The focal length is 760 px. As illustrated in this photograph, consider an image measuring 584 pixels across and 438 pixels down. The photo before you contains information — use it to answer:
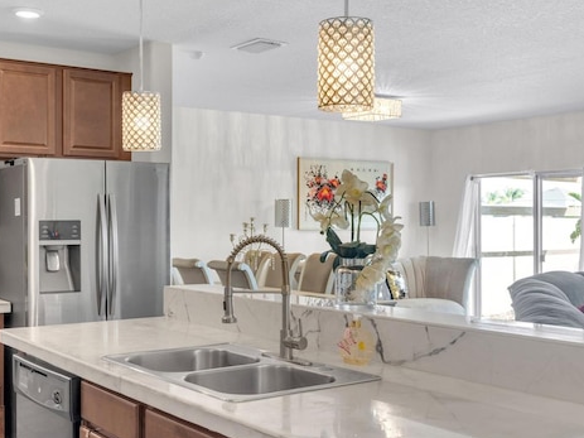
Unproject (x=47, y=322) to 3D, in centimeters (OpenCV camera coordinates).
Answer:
(-140, 59, 423)

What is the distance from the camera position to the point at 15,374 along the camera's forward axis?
2940mm

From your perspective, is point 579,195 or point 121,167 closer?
point 121,167

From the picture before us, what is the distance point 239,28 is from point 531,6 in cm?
166

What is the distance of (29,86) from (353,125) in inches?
200

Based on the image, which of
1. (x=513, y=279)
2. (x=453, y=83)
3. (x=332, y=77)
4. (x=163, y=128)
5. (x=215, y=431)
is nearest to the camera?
(x=215, y=431)

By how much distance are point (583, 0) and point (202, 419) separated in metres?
3.29

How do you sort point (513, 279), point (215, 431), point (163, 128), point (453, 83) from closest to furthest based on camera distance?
point (215, 431) < point (163, 128) < point (453, 83) < point (513, 279)

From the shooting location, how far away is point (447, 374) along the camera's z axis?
2.12m

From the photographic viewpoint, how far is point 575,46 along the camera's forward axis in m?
5.09

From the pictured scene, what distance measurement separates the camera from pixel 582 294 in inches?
161

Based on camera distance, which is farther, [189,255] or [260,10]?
[189,255]

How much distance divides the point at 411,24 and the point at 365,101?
2552 mm

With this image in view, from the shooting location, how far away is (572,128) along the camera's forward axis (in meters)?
8.33

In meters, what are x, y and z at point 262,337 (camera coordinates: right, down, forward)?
(-0.11, 0.45, 2.85)

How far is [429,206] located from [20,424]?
23.3ft

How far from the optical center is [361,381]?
209 cm

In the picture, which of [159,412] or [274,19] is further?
[274,19]

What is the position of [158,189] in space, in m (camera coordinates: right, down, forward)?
(-0.84, -0.18, 4.69)

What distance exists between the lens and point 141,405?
2142mm

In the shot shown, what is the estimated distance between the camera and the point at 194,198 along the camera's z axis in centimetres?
784

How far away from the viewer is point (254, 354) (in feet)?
8.31

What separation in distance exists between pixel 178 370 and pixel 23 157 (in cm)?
258
